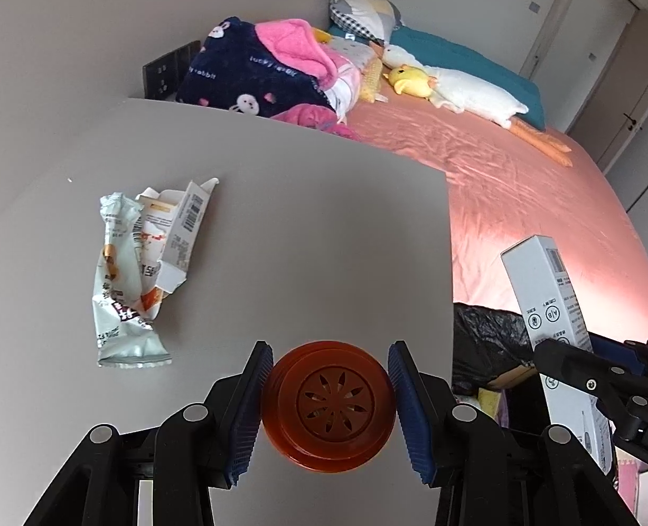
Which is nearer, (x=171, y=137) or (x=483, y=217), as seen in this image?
(x=171, y=137)

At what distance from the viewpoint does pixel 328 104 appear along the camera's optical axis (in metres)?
0.524

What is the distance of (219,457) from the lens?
6.2cm

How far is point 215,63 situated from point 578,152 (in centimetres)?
215.8

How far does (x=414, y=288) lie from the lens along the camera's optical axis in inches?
10.86

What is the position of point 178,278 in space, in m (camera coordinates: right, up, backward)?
(-0.095, -0.009, -0.197)

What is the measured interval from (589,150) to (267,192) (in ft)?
10.444

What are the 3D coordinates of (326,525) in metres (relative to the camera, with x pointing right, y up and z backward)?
(0.000, -0.161, -0.152)

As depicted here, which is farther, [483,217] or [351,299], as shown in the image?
[483,217]

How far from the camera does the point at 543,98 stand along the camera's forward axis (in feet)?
9.819

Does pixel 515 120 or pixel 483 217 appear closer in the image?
pixel 483 217

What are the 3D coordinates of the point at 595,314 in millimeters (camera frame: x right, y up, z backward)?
(991, -173, -871)

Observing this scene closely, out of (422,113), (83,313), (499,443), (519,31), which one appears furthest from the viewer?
(519,31)

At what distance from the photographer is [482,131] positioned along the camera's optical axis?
1.240m

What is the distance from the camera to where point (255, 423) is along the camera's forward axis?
0.087 meters

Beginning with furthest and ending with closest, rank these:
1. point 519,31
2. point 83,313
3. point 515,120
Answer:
1. point 519,31
2. point 515,120
3. point 83,313

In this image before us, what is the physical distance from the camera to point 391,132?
3.318 ft

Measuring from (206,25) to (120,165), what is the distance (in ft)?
1.418

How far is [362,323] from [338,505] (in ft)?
0.444

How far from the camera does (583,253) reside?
887 millimetres

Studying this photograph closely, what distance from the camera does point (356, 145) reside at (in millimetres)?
395

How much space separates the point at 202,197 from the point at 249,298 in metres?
0.092

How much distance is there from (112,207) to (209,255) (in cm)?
9.0
